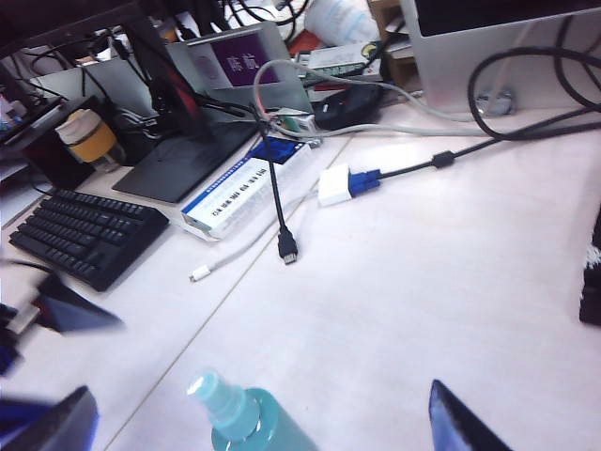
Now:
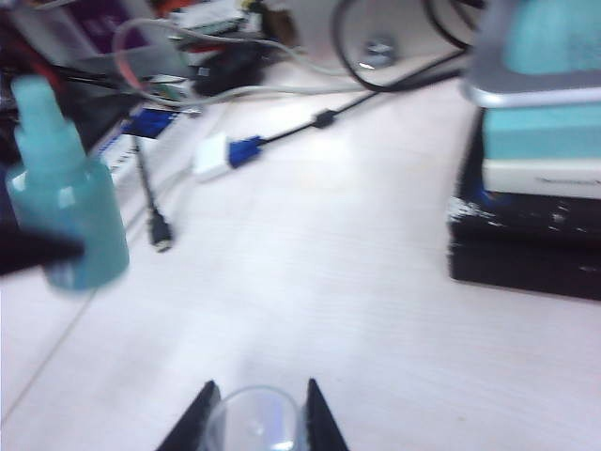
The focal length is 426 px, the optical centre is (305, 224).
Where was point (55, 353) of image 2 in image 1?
[194, 340]
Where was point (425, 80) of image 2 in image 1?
[548, 132]
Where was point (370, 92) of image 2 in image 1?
[491, 139]
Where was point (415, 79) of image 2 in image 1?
[538, 131]
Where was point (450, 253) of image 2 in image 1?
[582, 297]
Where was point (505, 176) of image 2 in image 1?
out of view
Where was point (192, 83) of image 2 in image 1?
[314, 117]
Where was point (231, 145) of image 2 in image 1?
[353, 176]
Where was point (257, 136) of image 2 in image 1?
[378, 170]
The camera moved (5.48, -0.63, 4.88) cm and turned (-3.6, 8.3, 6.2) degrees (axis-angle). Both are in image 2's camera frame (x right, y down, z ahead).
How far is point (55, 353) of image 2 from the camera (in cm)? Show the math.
Match in image 1: (194, 340)
Lens distortion: small
Corrected for the turn = (194, 340) rotated by (3.6, -8.3, -6.2) degrees = (140, 331)
Disparity in x = 140 - 55 = 85 px
Pixels from centre = 140 - 305 = -165 px
Depth = (focal length * move right - pixels from centre * move ahead) / disparity = (426 * 5.48 - (-165) * 4.88) / 85 = (2334.48 - (-805.2)) / 85 = 3139.68 / 85 = 36.9 cm
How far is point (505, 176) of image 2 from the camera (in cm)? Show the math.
Match in image 1: out of view, so can't triangulate
Estimated depth: about 24.3 cm
